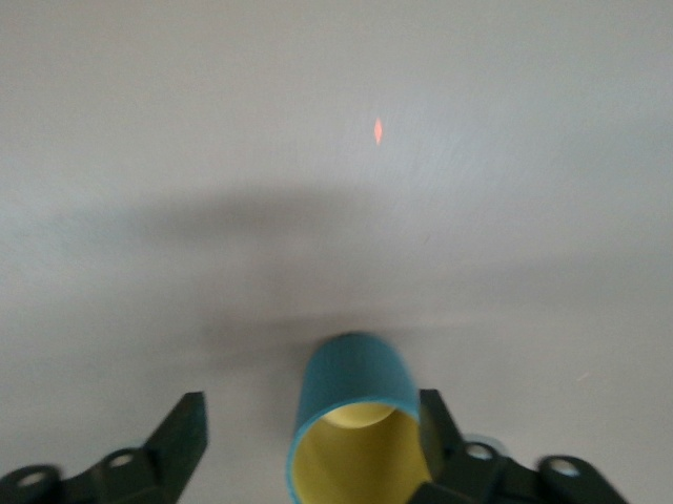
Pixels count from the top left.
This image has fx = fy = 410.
Query: Do you have the cup in sight?
Result: yes
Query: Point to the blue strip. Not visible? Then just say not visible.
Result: not visible
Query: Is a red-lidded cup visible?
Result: no
